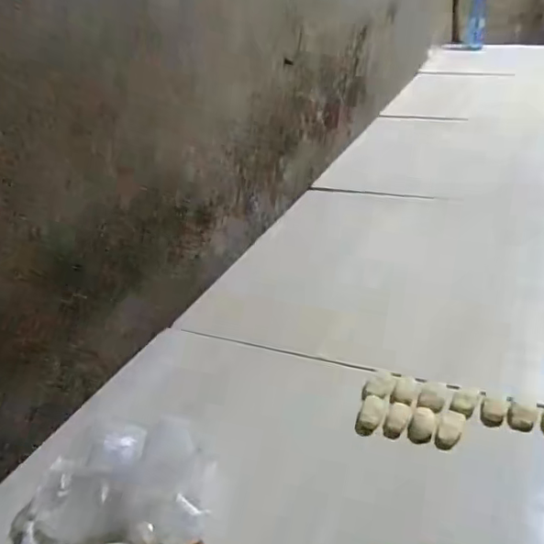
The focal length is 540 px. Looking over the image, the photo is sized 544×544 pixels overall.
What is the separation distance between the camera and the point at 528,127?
127.7 centimetres

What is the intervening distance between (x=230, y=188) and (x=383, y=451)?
3.682 feet

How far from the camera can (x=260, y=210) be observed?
1.691m

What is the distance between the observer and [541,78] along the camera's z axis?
1635 mm

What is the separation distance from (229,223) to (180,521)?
3.732 ft

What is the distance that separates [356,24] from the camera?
2347mm

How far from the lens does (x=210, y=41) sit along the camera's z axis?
1446mm

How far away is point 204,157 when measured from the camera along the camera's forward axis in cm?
146.3

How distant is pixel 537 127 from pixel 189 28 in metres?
0.888

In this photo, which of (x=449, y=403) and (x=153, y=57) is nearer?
(x=449, y=403)

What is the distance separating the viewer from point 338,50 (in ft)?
7.391

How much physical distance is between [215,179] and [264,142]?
0.906 ft

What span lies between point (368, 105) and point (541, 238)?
1967 mm

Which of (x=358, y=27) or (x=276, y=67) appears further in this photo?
(x=358, y=27)

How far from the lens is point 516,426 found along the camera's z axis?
1.707 ft

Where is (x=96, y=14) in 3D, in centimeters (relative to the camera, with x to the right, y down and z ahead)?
(-35.5, -52.3, 110.0)

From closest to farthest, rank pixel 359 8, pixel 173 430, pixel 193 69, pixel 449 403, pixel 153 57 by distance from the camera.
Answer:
pixel 173 430 < pixel 449 403 < pixel 153 57 < pixel 193 69 < pixel 359 8

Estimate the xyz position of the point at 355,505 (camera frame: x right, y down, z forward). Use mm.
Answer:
(76, 211, 492)

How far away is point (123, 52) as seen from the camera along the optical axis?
1203 mm

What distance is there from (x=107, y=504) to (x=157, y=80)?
1073mm

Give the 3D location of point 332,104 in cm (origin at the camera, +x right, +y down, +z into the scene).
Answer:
(23.9, -66.0, 212.4)

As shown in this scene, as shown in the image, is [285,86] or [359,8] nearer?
[285,86]

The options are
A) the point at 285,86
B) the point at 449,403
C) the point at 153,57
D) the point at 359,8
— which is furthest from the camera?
the point at 359,8
